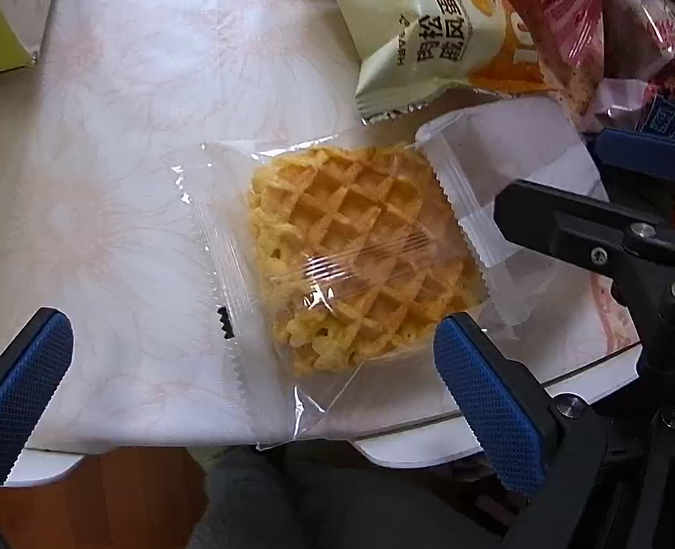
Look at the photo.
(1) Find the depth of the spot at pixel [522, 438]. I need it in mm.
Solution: 78 millimeters from the camera.
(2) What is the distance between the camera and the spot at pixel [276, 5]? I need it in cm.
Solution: Estimated at 19.0 centimeters.
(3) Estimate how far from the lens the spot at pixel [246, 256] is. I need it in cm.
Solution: Estimated at 16.1 centimeters.
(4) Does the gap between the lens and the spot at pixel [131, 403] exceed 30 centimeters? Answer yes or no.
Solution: No.
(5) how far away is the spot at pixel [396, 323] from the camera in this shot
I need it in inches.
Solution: Its depth is about 6.1 inches.
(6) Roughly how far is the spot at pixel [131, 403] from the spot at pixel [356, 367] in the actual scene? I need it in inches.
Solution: Around 3.3 inches, point to point.
